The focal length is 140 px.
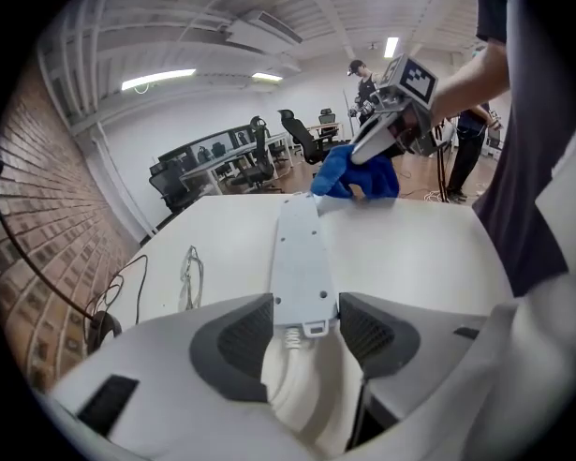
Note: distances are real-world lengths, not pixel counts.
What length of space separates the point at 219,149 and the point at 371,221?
177.30 inches

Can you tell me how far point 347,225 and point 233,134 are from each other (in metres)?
4.76

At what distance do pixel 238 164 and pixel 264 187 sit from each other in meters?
0.66

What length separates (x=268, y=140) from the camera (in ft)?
8.34

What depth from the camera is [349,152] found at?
7.49 inches

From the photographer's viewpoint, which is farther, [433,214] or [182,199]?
[182,199]

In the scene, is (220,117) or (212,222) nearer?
(212,222)

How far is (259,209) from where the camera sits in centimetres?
31.0

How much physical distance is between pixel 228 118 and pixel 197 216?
14.694ft

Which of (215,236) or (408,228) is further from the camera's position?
(215,236)

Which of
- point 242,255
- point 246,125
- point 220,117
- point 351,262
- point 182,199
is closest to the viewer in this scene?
point 351,262

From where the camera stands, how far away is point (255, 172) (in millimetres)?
1737

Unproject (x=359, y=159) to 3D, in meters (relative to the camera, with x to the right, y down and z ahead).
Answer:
(0.108, -0.109, 0.184)

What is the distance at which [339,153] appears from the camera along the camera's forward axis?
0.19m

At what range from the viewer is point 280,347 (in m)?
0.11

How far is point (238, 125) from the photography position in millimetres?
3535

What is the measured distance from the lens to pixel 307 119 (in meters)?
3.60

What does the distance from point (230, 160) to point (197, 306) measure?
6.045ft

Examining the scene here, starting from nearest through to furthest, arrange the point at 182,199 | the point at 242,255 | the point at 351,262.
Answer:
the point at 351,262
the point at 242,255
the point at 182,199

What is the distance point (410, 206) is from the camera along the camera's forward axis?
0.601ft

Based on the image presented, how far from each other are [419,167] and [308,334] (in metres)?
3.12

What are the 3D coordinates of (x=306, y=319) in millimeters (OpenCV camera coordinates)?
(15, 77, 110)

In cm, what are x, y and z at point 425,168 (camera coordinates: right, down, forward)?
(245.1, -110.9, 169.0)
